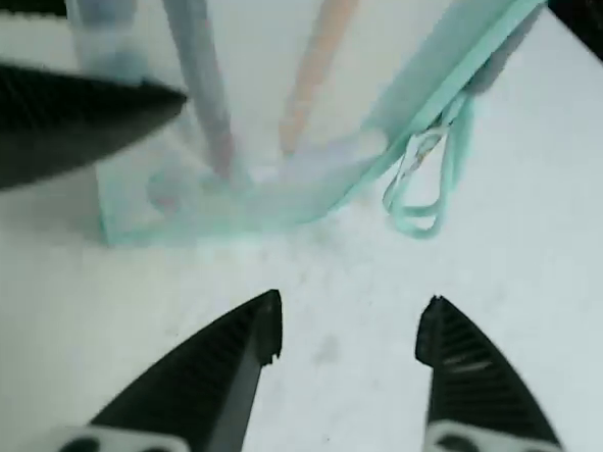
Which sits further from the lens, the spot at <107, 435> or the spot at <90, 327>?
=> The spot at <90, 327>.
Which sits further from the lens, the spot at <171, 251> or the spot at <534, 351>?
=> The spot at <534, 351>.
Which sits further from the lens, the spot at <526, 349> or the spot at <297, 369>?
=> The spot at <526, 349>.
